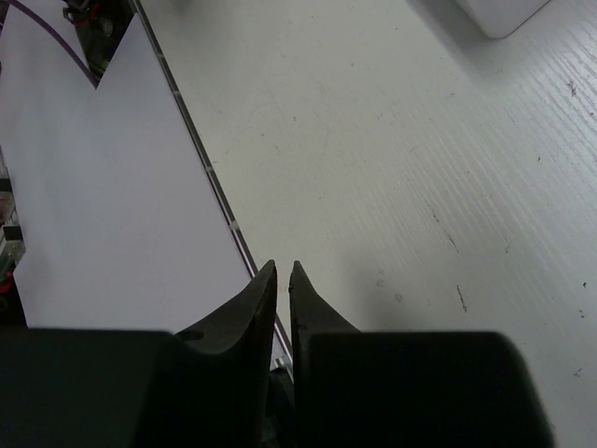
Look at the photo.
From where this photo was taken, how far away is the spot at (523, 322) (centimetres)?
20.1 centimetres
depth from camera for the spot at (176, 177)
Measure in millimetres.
383 millimetres
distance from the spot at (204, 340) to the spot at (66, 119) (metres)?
0.602 metres
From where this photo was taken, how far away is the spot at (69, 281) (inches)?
22.4 inches
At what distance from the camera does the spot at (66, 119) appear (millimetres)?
541 millimetres
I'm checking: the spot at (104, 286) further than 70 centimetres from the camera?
Nope
